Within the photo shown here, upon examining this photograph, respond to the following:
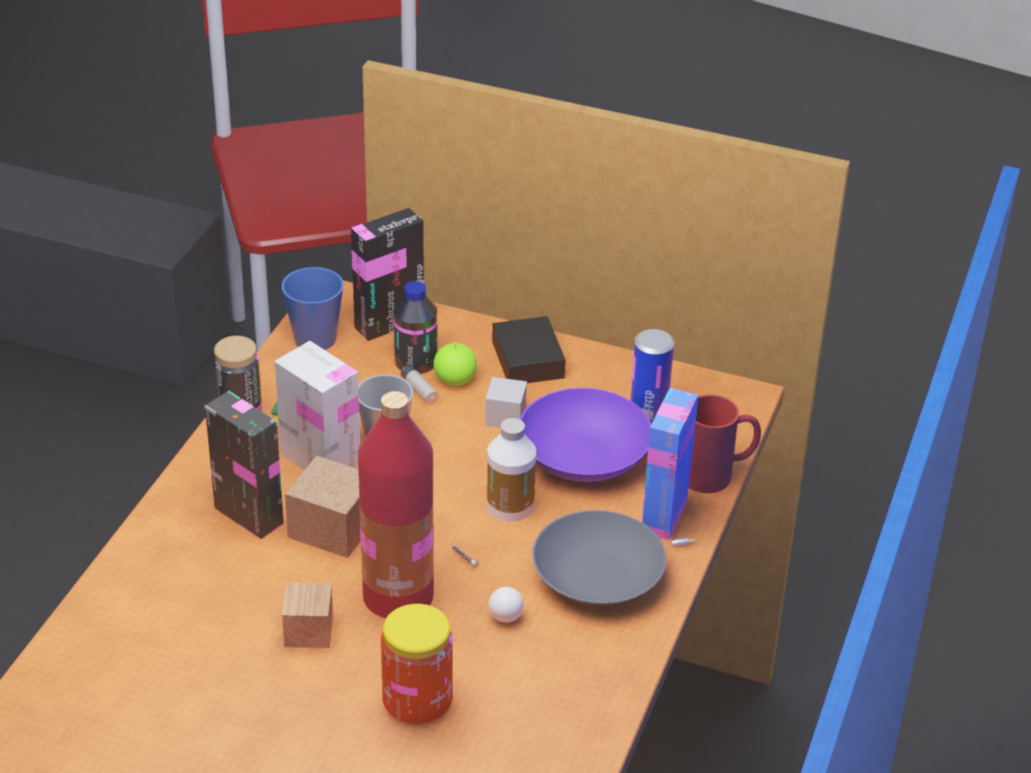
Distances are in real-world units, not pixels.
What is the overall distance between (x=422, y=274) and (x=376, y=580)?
0.604m

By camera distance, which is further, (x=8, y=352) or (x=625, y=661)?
(x=8, y=352)

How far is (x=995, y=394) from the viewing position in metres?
4.106

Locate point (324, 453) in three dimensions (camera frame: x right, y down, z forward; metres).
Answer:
(-0.248, 0.086, 2.574)

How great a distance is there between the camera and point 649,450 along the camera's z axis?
8.084ft

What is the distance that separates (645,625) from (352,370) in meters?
0.498

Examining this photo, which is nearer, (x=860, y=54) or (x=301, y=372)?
(x=301, y=372)

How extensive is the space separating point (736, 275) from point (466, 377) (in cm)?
47.8

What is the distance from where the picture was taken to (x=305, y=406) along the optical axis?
8.381 feet

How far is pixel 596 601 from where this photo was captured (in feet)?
7.888

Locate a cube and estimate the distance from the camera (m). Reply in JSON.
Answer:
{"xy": [504, 400], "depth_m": 2.682}

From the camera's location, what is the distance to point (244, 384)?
2.654 metres

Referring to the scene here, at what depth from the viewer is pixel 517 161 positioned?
9.805 feet

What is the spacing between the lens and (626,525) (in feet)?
8.283

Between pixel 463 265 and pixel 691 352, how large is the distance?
38.6cm

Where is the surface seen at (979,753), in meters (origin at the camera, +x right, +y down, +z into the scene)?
(0.783, 0.620, 3.346)

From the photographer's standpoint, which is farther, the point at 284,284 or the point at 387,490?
the point at 284,284

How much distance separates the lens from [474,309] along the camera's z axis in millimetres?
3190
